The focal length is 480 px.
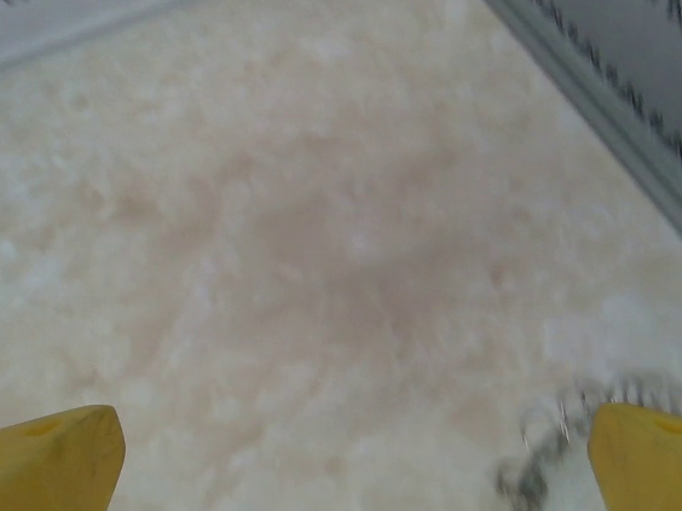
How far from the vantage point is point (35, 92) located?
0.45 m

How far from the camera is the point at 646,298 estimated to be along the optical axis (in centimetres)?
27.8

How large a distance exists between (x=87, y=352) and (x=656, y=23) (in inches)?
18.14

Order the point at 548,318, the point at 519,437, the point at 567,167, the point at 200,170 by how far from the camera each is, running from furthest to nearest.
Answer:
the point at 200,170, the point at 567,167, the point at 548,318, the point at 519,437

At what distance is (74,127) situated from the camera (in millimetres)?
419

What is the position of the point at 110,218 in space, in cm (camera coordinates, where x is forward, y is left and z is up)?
(36.7, 17.7, 2.9)

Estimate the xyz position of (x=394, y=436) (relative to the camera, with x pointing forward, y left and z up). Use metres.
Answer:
(0.267, -0.030, -0.102)

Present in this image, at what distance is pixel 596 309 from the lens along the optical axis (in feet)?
0.92

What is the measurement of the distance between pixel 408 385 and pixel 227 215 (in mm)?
178

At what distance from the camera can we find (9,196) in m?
0.39

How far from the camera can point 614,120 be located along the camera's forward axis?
365 mm

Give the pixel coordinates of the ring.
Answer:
(535, 430)

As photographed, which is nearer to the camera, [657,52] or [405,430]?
[405,430]

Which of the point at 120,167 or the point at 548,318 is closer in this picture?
the point at 548,318

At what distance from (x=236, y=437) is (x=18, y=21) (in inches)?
18.38

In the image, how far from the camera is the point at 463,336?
285mm

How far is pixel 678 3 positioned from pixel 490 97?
0.13 m

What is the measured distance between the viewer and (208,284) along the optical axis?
1.077ft
